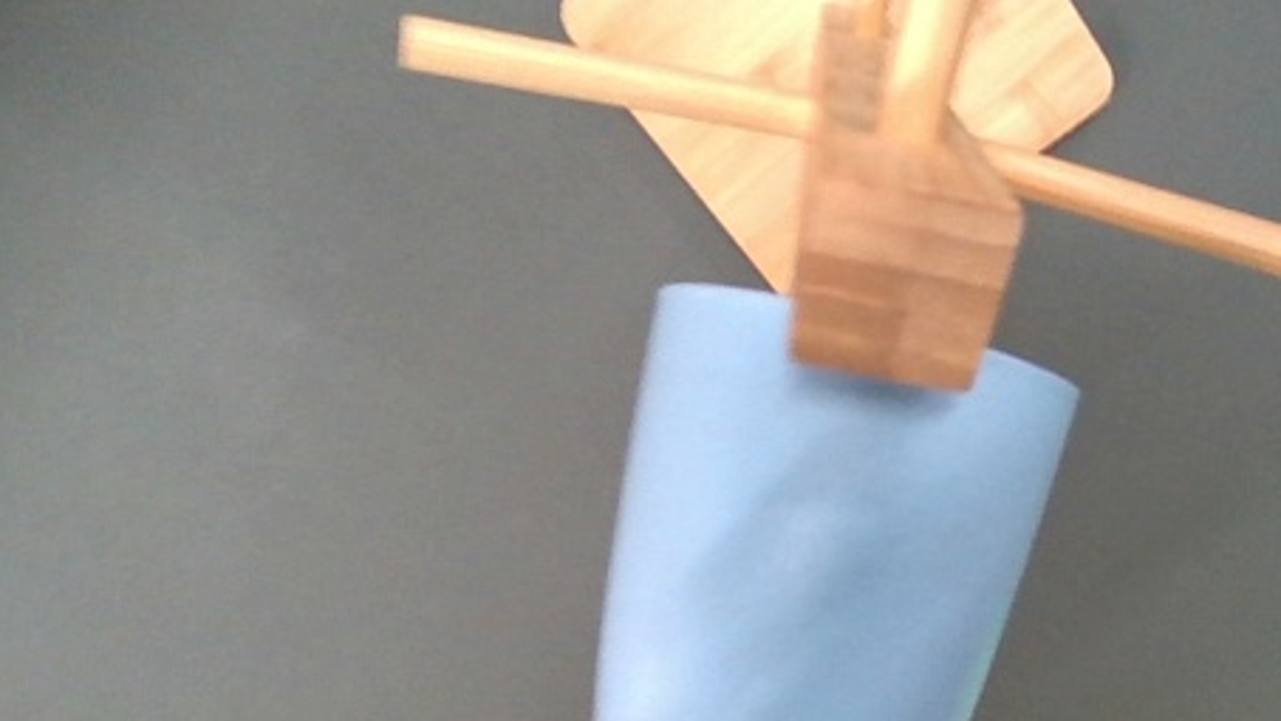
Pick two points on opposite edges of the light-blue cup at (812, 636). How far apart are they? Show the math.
True size ≈ 6.9 cm
Endpoints: (608, 584), (983, 681)
Size in the image = √((983 − 608)² + (681 − 584)²) = 387 px
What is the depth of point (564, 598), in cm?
56.1
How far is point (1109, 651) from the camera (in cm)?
56.3
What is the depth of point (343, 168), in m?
0.465
